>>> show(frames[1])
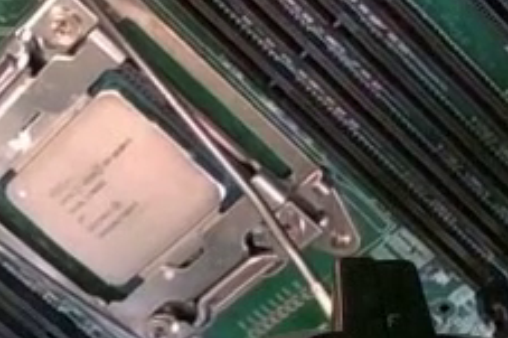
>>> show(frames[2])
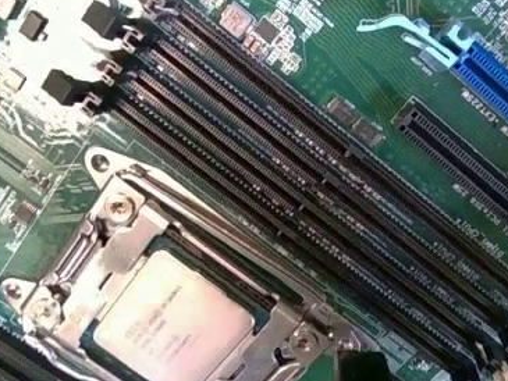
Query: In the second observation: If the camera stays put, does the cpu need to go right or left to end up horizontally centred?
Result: right
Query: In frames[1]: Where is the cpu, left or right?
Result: left
